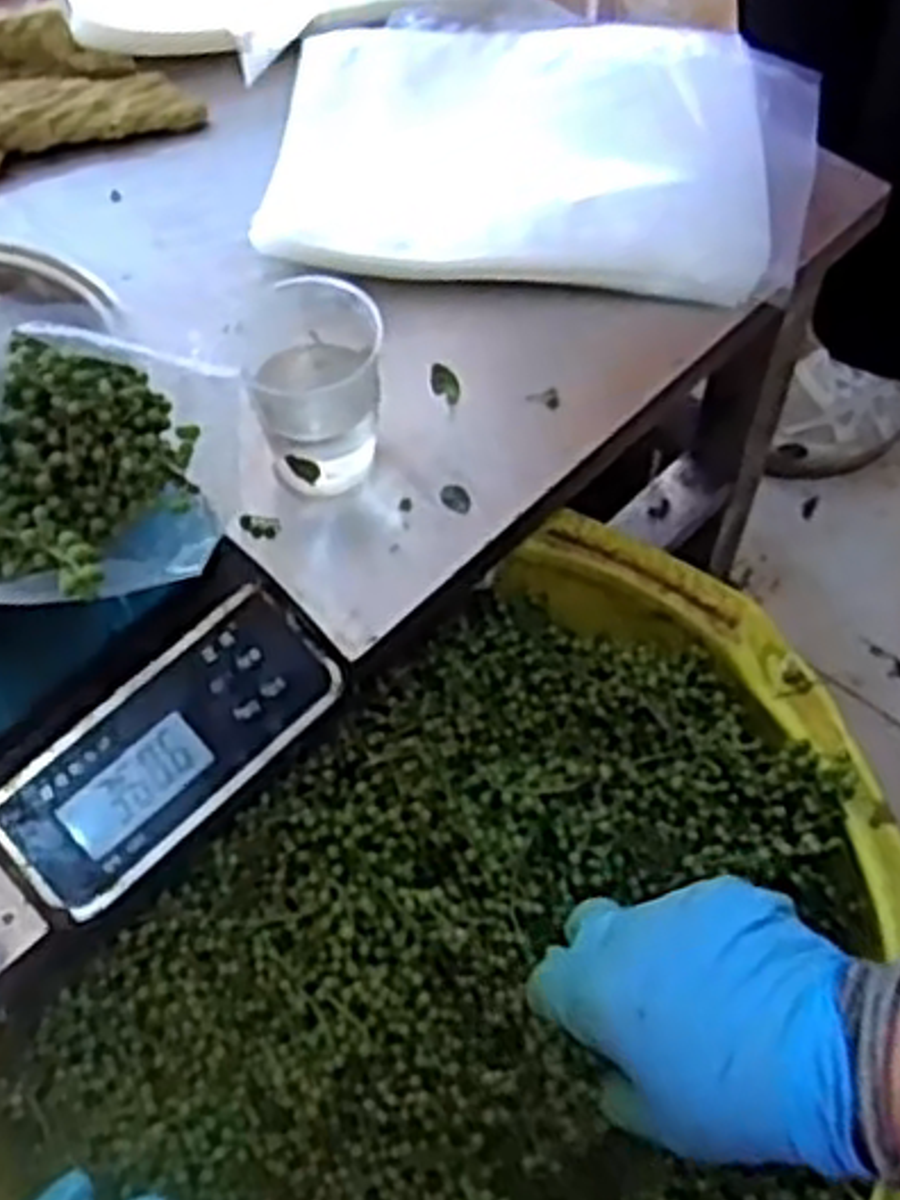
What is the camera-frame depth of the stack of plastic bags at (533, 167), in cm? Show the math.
Edge pixels: (282, 135), (813, 178)
Real span across the view: about 28.2 cm
Apparent span = sqrt((813 - 282)^2 + (178 - 135)^2) = 533 px
Focal length: about 1370 px
Distance from the camera = focal length * real span / apparent span = 1370 * 28.2 / 533 = 72.5 cm
